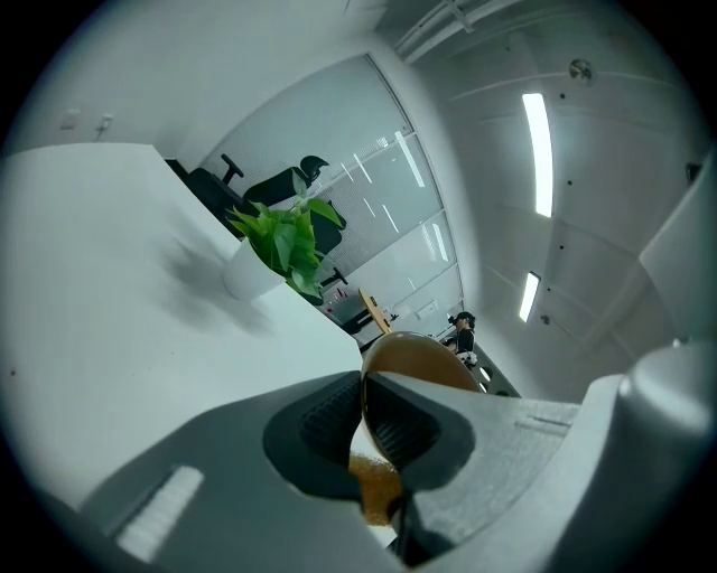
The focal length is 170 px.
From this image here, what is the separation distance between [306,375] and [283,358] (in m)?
0.06

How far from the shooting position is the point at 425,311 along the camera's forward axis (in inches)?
121.04

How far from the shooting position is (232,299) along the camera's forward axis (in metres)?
0.25

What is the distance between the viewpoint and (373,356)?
0.13 meters

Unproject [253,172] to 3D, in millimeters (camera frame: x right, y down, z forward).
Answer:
(-1061, -1141, 1327)

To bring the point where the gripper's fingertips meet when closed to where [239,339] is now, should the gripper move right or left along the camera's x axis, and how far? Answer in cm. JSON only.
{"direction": "left", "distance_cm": 18.9}

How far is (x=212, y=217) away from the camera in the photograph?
29.6 centimetres

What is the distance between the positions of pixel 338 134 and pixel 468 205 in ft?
6.66

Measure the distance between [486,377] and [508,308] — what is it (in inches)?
67.41

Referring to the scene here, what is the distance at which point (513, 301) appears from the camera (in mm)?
2824

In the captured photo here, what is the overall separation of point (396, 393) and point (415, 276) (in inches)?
103.81

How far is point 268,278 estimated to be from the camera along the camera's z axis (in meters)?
0.24

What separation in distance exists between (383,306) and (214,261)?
2.54 meters

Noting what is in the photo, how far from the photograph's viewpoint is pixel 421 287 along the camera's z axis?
272.2 cm

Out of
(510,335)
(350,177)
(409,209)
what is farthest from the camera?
(510,335)

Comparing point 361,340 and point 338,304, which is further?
point 361,340

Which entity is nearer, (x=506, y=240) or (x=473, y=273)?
(x=506, y=240)

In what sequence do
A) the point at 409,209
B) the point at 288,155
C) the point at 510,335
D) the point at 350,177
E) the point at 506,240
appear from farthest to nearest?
the point at 510,335 > the point at 506,240 > the point at 409,209 > the point at 350,177 > the point at 288,155

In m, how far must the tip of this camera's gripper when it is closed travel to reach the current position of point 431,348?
0.07

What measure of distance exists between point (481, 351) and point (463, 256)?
232.4 cm

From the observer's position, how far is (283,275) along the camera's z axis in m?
0.26

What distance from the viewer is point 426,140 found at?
155.4 cm

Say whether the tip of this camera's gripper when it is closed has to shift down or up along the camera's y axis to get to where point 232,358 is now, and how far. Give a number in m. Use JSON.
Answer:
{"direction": "down", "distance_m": 0.044}

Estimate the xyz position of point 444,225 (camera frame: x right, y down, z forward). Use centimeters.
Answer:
(122.3, -90.1, 223.7)

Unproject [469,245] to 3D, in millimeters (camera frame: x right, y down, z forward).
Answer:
(1891, -716, 2575)

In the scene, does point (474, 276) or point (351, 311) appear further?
point (474, 276)

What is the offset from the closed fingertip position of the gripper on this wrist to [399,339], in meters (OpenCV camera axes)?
(0.026, -0.008, 0.031)
